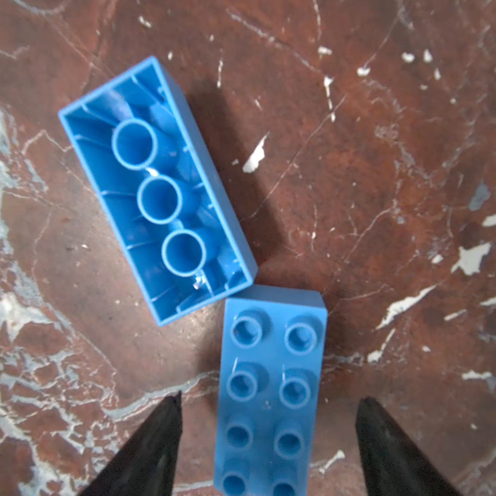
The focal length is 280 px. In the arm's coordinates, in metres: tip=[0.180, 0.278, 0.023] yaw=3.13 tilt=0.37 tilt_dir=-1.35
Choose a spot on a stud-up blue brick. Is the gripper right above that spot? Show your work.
Stud-up blue brick: at (271, 343)
Spot straight below the gripper: (262, 409)
Gap right in the picture ≈ 0.004 m
Gap up in the picture ≈ 0.024 m
Picture right, in the arm's axes = (cos(yaw), sin(yaw)) = (cos(3.13), sin(3.13)) = (-1.000, 0.012)
Picture up, in the arm's axes = (-sin(yaw), cos(yaw)) = (-0.012, -1.000)
Move = gap right × picture right + gap up × picture up = 0.004 × (-1.000, 0.012) + 0.024 × (-0.012, -1.000) = (-0.004, -0.024) m
New position = tip + move = (0.180, 0.278) + (-0.004, -0.024) = (0.176, 0.254) m
Length of the move = √((-0.004)² + (-0.024)²) = 0.024 m
Lined up (within 0.02 m)? 0.024 ≥ 0.02, so no
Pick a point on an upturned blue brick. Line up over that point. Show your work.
Upturned blue brick: at (158, 189)
Spot straight below the gripper: (262, 409)
Gap right in the picture ≈ -0.030 m
Gap up in the picture ≈ 0.069 m
Picture right, in the arm's axes = (cos(yaw), sin(yaw)) = (cos(3.13), sin(3.13)) = (-1.000, 0.012)
Picture up, in the arm's axes = (-sin(yaw), cos(yaw)) = (-0.012, -1.000)
Move = gap right × picture right + gap up × picture up = -0.030 × (-1.000, 0.012) + 0.069 × (-0.012, -1.000) = (0.029, -0.069) m
New position = tip + move = (0.180, 0.278) + (0.029, -0.069) = (0.209, 0.209) m
Length of the move = √(0.029² + (-0.069)²) = 0.075 m
Lined up before the move (within 0.02 m)? 0.075 ≥ 0.02, so no
